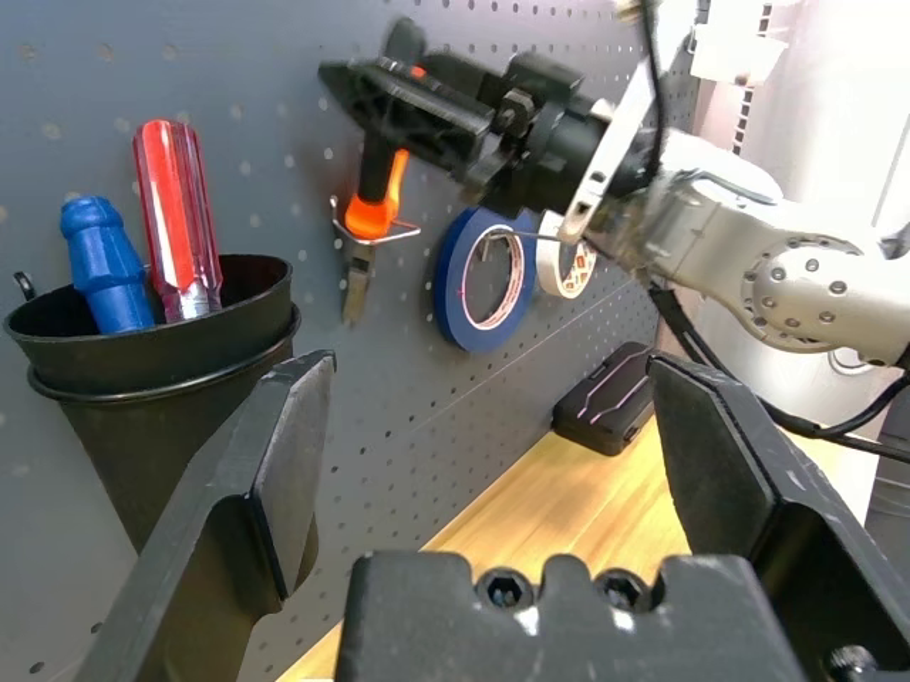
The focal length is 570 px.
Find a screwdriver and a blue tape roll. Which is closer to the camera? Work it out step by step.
Screwdriver: pixel (165, 145), depth ≈ 20.6 cm
Blue tape roll: pixel (475, 334), depth ≈ 42.3 cm
Depths: 20.6 < 42.3
Answer: screwdriver
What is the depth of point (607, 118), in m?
0.23
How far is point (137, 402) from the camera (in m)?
0.16
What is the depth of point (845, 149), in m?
0.77
